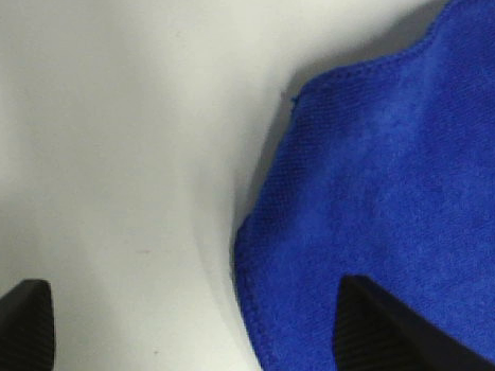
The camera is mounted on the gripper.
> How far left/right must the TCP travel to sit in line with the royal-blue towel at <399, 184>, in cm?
right: 7
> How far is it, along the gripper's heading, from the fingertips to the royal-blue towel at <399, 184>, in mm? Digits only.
57
